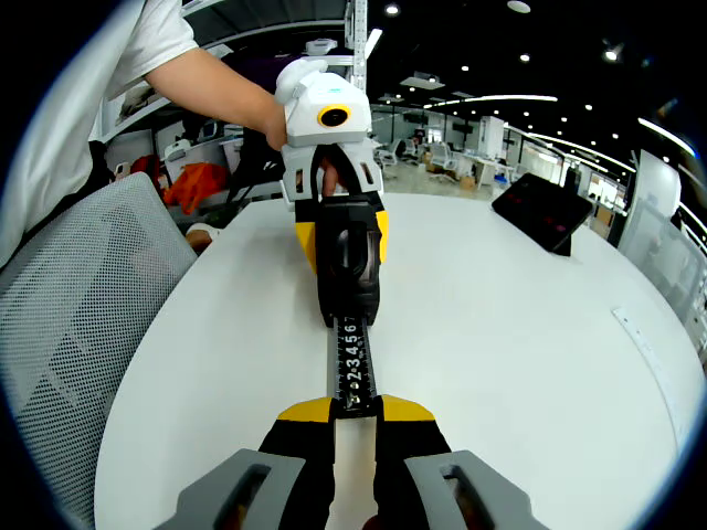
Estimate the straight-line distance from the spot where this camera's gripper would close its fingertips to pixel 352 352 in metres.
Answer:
0.026

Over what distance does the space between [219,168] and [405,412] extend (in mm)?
1271

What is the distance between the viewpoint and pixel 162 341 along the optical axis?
0.493 feet

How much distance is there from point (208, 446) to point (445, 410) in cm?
14.6

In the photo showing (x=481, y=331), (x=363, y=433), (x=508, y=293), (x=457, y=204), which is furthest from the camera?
(x=457, y=204)

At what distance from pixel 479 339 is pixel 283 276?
19.5cm

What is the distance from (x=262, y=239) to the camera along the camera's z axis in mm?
314

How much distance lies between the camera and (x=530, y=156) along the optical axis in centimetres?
377.6

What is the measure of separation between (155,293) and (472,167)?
496.2 cm

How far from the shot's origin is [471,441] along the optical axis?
101 mm

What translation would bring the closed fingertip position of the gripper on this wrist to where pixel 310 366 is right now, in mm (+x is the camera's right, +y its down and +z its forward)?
(-35, -4, 23)

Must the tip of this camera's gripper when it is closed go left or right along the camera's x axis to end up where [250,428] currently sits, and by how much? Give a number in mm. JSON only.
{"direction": "left", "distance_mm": 67}

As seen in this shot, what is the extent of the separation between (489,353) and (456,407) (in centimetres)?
5.6

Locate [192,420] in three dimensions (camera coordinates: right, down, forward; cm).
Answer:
(-10.5, 8.9, 10.3)

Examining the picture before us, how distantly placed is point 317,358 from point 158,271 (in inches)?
9.24

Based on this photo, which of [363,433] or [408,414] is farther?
[363,433]

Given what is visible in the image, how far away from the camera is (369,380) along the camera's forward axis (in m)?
0.121

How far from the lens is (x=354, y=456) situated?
9.9 cm

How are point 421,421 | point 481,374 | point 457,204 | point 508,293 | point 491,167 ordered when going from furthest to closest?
1. point 491,167
2. point 457,204
3. point 508,293
4. point 481,374
5. point 421,421

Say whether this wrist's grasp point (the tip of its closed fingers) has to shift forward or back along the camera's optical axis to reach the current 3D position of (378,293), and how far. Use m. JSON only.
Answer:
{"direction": "forward", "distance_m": 0.042}

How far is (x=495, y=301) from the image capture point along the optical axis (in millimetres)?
202

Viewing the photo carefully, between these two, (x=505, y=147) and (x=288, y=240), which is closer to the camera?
(x=288, y=240)

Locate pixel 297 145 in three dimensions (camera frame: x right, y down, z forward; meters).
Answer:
(-0.053, -0.123, 0.182)

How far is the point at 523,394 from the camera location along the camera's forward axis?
0.120 meters

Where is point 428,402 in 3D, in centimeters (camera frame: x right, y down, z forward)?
(4.4, 7.5, 12.6)

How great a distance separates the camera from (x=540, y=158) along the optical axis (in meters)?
3.593

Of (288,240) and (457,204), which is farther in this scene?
(457,204)
